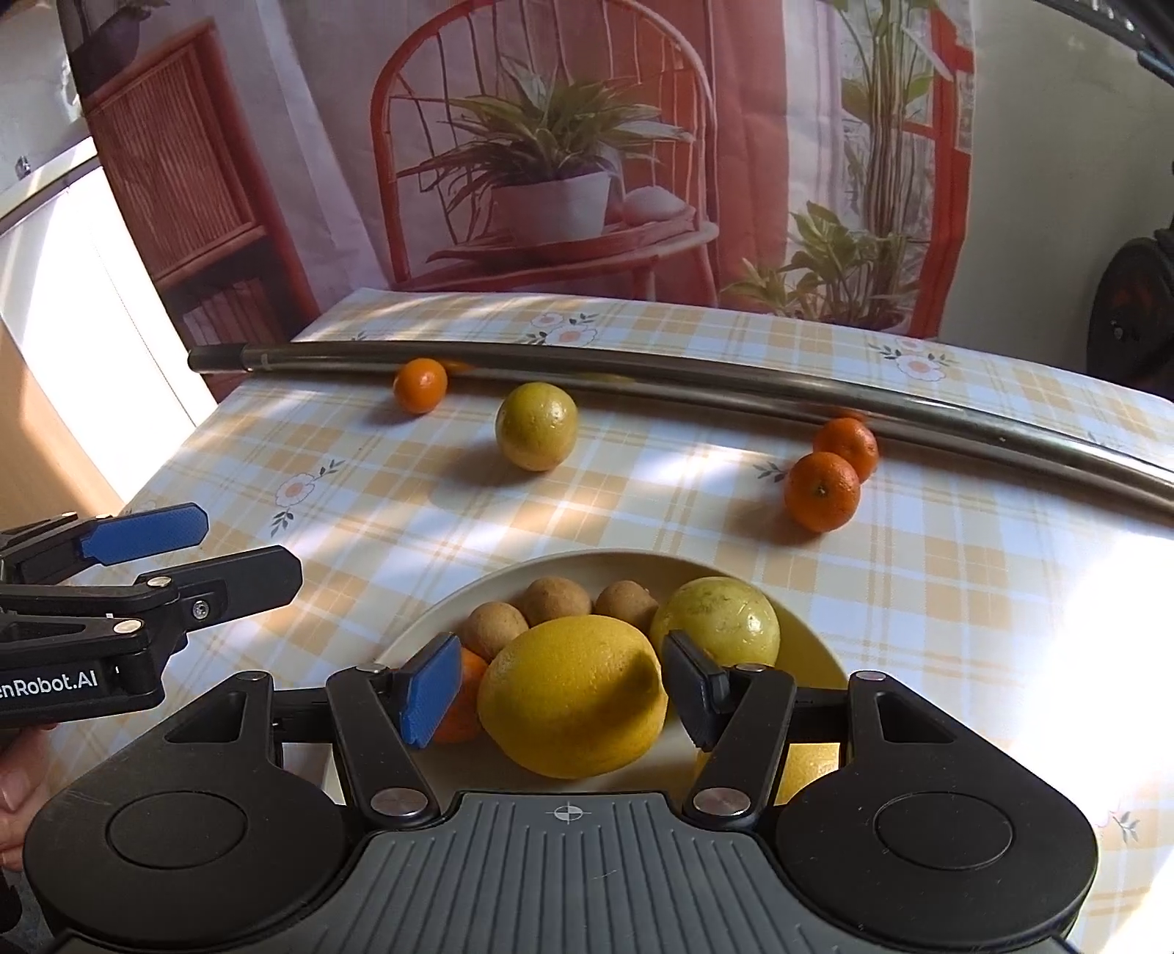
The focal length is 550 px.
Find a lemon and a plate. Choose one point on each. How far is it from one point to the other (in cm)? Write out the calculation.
Lemon: pixel (536, 428), depth ≈ 28.3 cm
Plate: pixel (470, 766), depth ≈ 19.2 cm
Offset in the image plane ≈ 14.2 cm
Depth offset = 28.3 - 19.2 = 9.1 cm
Distance = √(offset in the image plane² + depth offset²) = √(14.2² + 9.1²) = 16.9 cm
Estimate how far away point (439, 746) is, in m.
0.198
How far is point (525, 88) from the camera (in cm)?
47.7
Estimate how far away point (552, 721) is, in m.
0.126
